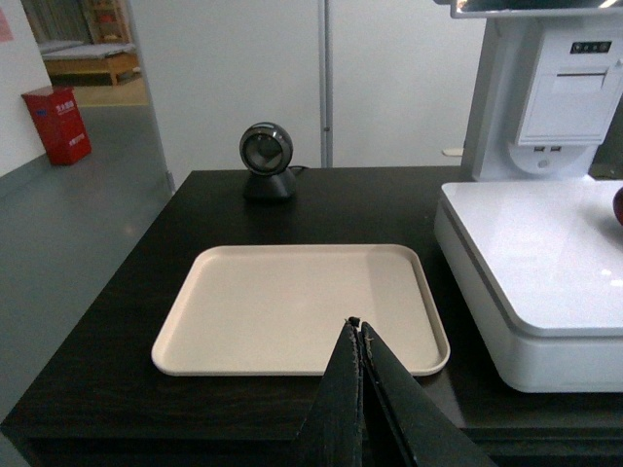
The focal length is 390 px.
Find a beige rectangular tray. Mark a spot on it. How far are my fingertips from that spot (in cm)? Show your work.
Where the fingertips would meet: at (355, 330), depth ≈ 10.0 cm
Beige rectangular tray: at (258, 310), depth ≈ 46.1 cm
Forward = object depth − fingertip depth = 46.1 − 10.0 = 36.1 cm
Right of the fingertips ≈ -8.4 cm
Down from the fingertips ≈ 5.9 cm
Total distance = √(forward² + right² + down²) = √(36.1² + (-8.4)² + 5.9²) = 37.5 cm
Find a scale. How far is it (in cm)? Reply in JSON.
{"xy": [555, 122], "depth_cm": 53.5}
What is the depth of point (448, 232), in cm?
49.7
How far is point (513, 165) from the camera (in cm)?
60.3
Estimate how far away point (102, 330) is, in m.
0.439
